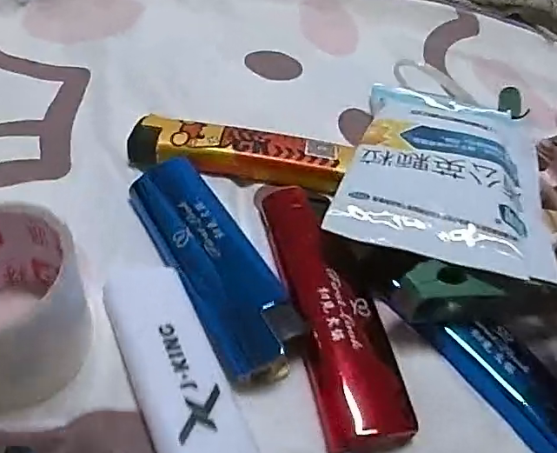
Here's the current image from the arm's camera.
Could you work out the distance between point [62, 404] and point [215, 69]? (Unit: m)
Answer:
0.155 m
Find the distance between point [552, 77] and the camera. (Unit: m)
Answer:
0.252 m
Tell which is farther away: point [197, 159] or point [413, 97].
Answer:
point [413, 97]
Distance from camera to point [215, 69]: does it exceed 0.1 m? Answer yes or no.
Answer:
yes
